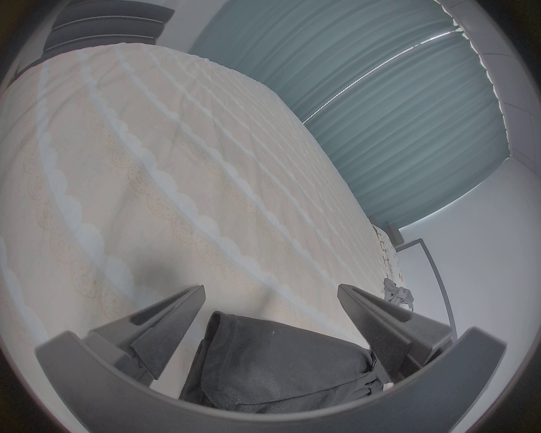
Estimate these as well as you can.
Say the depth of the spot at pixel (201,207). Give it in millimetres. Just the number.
133
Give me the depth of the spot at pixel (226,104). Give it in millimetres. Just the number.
269
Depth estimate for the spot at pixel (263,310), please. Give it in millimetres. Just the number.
131
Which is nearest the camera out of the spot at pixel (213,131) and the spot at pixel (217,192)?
spot at pixel (217,192)
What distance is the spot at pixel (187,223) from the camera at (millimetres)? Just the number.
117
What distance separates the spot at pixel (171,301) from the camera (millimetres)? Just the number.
62
